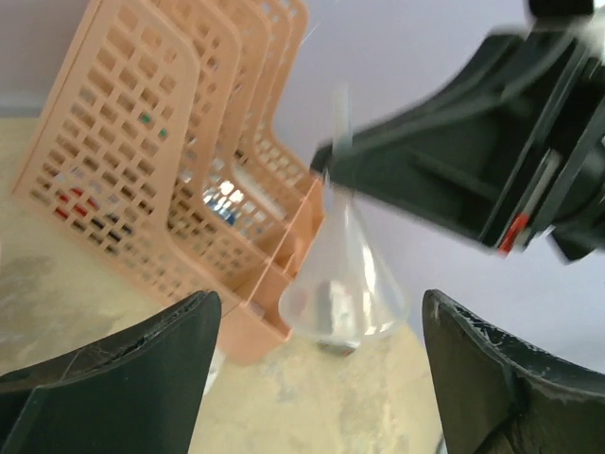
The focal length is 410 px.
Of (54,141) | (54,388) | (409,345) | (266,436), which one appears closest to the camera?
(54,388)

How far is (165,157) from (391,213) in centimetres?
50.4

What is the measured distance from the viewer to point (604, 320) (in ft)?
2.061

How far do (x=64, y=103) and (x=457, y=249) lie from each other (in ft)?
2.052

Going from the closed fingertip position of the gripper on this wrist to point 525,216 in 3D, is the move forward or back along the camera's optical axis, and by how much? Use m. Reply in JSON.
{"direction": "forward", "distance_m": 0.024}

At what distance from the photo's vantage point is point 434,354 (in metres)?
0.125

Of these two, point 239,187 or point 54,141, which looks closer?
point 54,141

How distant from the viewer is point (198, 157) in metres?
0.452

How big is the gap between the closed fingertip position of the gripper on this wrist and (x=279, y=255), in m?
0.453

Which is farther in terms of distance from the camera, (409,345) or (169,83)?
(409,345)

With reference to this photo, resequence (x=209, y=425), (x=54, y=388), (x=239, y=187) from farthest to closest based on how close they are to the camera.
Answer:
(x=239, y=187), (x=209, y=425), (x=54, y=388)

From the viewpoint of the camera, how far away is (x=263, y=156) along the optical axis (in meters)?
0.707

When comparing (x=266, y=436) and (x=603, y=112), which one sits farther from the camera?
(x=266, y=436)

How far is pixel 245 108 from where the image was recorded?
1.630ft

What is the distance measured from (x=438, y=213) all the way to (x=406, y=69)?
594mm

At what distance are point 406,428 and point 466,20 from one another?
2.167 ft

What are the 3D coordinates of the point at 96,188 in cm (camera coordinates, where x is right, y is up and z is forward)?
(-19.6, 3.7, 40.9)

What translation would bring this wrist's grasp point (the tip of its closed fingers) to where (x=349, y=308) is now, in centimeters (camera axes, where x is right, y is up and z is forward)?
(1.5, -1.0, 3.3)

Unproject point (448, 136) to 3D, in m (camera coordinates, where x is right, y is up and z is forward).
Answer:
(0.063, 0.039, 0.171)

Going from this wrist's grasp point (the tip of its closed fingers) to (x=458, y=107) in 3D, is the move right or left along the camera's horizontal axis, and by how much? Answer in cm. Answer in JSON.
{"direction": "right", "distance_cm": 5.9}

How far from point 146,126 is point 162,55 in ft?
0.213

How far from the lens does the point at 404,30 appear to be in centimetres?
68.1

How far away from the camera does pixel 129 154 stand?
376mm

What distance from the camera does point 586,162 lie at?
0.182 meters

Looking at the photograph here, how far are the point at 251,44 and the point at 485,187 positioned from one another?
35.5 cm

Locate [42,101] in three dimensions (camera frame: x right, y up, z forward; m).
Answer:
(-0.322, 0.155, 0.534)

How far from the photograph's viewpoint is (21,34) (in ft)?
1.448
